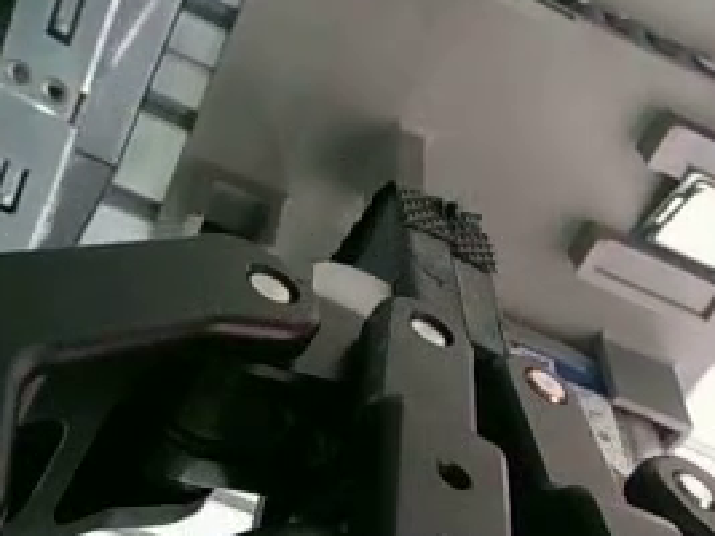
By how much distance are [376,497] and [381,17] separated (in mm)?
284

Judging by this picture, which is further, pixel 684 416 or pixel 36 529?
pixel 684 416

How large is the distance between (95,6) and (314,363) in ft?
0.322

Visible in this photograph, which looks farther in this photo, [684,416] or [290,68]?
[684,416]

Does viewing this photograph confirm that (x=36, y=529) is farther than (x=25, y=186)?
No

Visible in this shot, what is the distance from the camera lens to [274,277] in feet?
0.382

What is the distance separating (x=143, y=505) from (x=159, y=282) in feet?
0.073

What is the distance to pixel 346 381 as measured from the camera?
0.112 m

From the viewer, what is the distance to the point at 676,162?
36.4 cm

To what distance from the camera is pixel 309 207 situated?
0.388 metres

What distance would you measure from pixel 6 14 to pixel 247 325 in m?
0.141

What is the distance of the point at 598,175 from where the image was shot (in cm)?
37.6

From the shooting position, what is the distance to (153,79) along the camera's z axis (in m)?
0.374

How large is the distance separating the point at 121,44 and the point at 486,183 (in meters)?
0.190

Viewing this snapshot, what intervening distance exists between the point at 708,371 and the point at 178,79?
0.768ft

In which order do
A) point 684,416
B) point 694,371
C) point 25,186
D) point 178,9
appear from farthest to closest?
1. point 694,371
2. point 684,416
3. point 178,9
4. point 25,186

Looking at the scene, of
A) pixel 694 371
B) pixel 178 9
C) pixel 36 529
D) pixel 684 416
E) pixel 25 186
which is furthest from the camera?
pixel 694 371

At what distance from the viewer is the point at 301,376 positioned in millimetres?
110

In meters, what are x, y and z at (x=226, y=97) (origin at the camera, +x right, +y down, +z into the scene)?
(-0.045, -0.058, 0.369)

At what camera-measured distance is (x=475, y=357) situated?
13.0cm

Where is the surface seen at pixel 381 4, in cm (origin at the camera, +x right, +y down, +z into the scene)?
(0.8, -8.6, 35.0)

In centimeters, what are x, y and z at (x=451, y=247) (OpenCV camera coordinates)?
(1.4, -0.3, 15.7)

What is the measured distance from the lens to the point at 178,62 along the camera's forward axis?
371 mm
